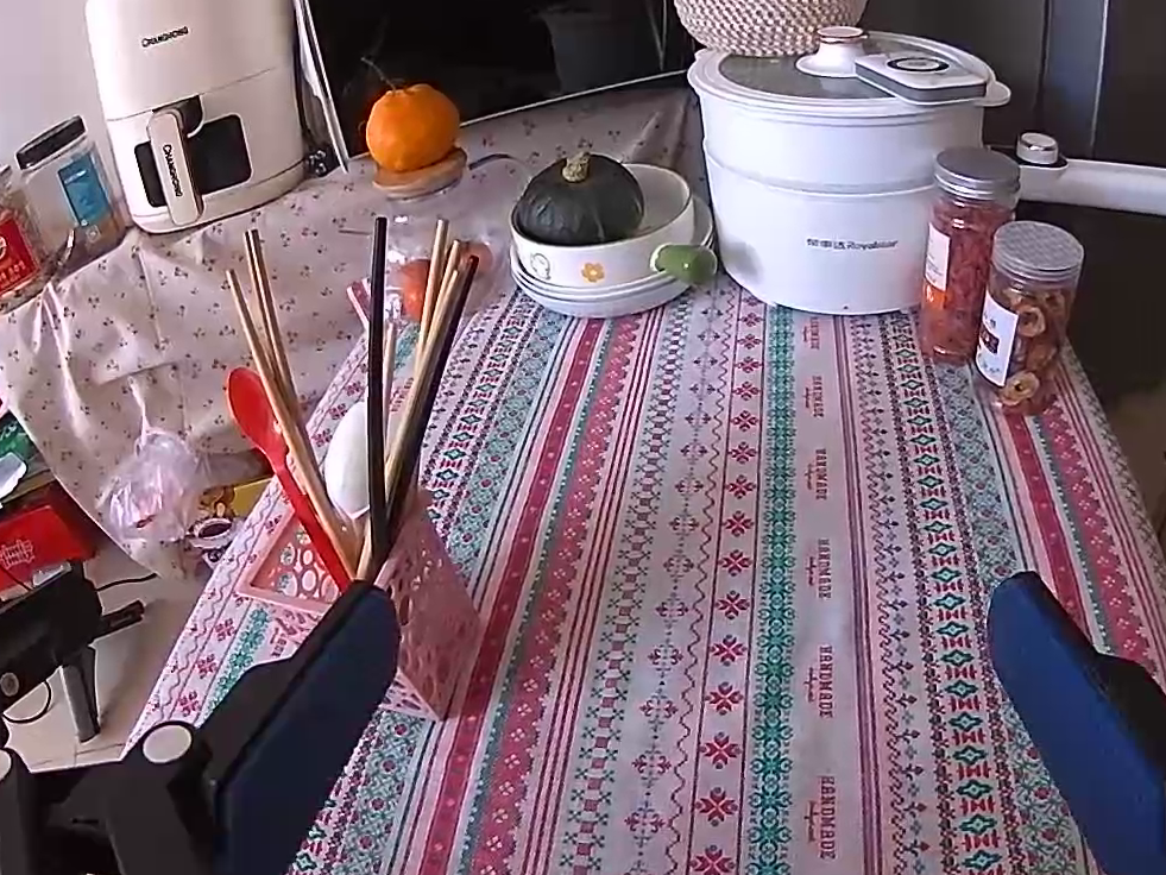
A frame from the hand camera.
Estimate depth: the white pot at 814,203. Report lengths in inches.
It's about 19.3 inches away.
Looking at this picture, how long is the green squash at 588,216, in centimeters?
It comes to about 10.6 centimeters.
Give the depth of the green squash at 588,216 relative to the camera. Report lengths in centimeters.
About 55.2 centimeters from the camera.
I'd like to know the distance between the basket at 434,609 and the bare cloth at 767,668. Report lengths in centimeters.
approx 16.6 centimeters
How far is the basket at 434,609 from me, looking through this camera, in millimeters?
It's roughly 327 millimeters from the lens.
